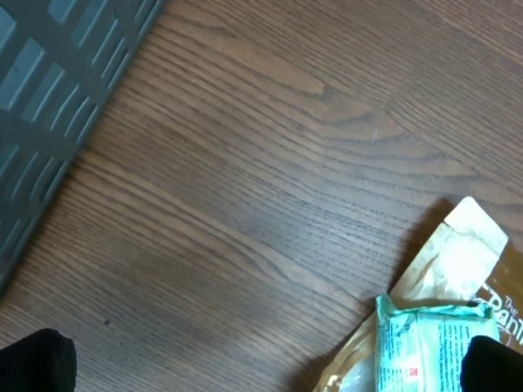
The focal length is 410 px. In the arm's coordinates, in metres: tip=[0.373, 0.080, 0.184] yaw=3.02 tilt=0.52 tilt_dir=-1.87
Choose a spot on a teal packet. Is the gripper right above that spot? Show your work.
Teal packet: pixel (424, 334)
Where the gripper would land: (236, 271)
Gap right in the image ~ 0.114 m
Gap up in the image ~ -0.034 m
Image right, in the arm's axes = (cos(yaw), sin(yaw)) = (cos(3.02), sin(3.02)) = (-0.993, 0.121)
Image up, in the arm's axes = (-sin(yaw), cos(yaw)) = (-0.121, -0.993)
Move = gap right * image right + gap up * image up = 0.114 * (-0.993, 0.121) + (-0.034) * (-0.121, -0.993) = (-0.109, 0.048) m
Goal = tip + move = (0.373, 0.080) + (-0.109, 0.048) = (0.264, 0.128) m
Distance to move = sqrt((-0.109)**2 + 0.048**2) = 0.119 m
Lined up (within 0.02 m)? 0.119 >= 0.02, so no
